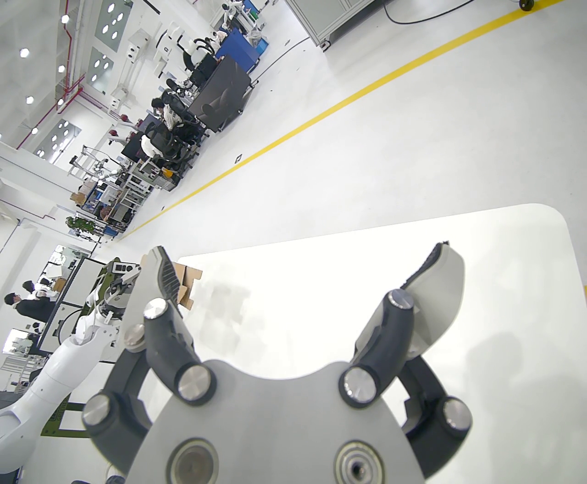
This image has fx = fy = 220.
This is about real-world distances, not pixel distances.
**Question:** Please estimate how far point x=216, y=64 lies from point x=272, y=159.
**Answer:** 1.70 m

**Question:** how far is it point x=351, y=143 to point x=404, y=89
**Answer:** 0.48 m

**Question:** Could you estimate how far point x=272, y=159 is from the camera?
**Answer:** 1.99 m

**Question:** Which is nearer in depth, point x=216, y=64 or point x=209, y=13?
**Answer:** point x=216, y=64

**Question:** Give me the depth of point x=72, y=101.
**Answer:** 4.58 m

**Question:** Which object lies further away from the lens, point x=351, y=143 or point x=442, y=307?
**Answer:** point x=351, y=143

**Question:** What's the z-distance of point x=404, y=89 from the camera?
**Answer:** 1.39 m

